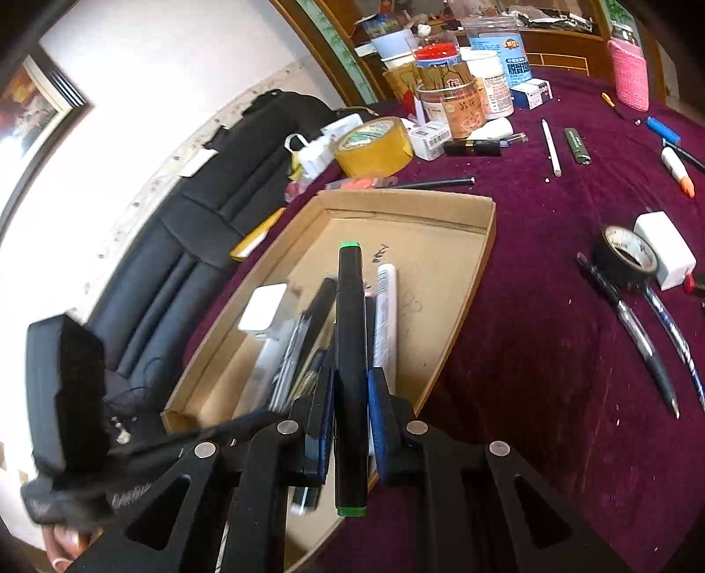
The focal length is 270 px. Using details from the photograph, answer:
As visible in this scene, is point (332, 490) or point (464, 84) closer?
point (332, 490)

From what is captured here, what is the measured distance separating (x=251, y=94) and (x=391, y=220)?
4.921 ft

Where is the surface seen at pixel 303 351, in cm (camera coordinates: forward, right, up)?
(21.1, -3.6, -3.8)

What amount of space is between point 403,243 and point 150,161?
4.400 feet

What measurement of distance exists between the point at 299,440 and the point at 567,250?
22.5 centimetres

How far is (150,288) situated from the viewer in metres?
0.881

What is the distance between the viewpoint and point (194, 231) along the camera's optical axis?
3.097ft

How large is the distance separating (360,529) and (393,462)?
4.48 inches

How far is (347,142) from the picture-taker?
1.133 feet

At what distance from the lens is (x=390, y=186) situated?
0.994 ft

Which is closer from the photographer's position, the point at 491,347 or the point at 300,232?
the point at 491,347

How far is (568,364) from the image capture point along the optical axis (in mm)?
127

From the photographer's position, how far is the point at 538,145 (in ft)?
0.748

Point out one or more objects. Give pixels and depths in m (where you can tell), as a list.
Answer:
- black tape roll (625, 256)
- purple tablecloth (551, 353): 0.137 m

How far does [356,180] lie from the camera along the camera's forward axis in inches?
13.07

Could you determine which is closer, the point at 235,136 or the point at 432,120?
the point at 432,120

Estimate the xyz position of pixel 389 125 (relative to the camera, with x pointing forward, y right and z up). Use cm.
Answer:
(31.1, 5.7, 24.4)

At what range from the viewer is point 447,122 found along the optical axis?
274mm
